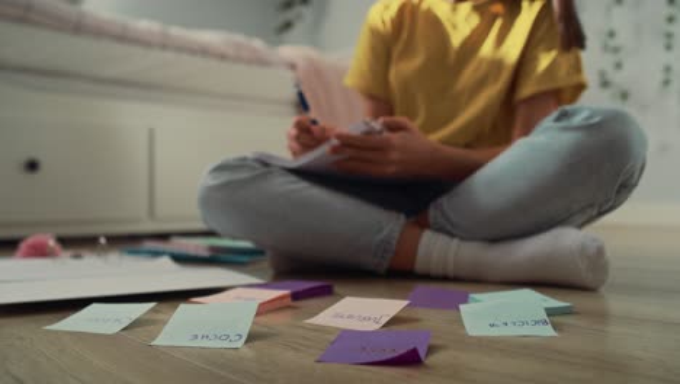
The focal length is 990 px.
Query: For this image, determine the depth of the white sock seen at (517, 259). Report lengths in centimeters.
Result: 104.7 cm
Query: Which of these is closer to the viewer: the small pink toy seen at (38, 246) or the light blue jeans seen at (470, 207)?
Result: the light blue jeans
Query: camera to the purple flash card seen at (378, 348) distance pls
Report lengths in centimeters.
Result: 76.4 cm
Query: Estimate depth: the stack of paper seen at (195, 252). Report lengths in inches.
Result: 51.6 in
